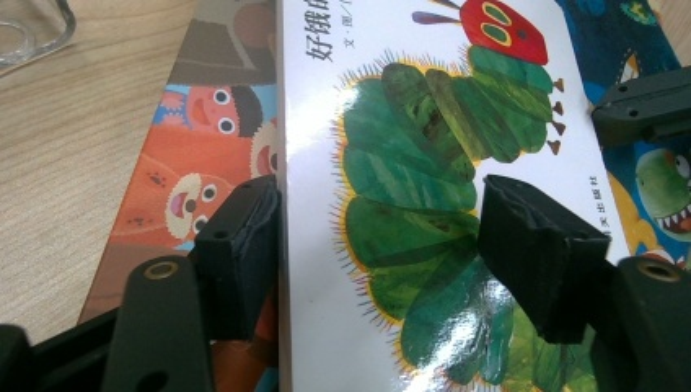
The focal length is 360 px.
Report the depth value at the white caterpillar-cover board book at 424,163. Answer in inches. A rough figure will do.
Answer:
4
Let me know the depth of the spot at pixel 61,231. Answer in inches. A rough figure will do.
Answer:
4
Could you work out the distance between the spot at pixel 520,182 and the spot at pixel 61,231, in inches? A rough figure will do.
Answer:
5
Please report the distance between the lens and the spot at pixel 520,182. Answer in inches. A rough figure will do.
Answer:
4
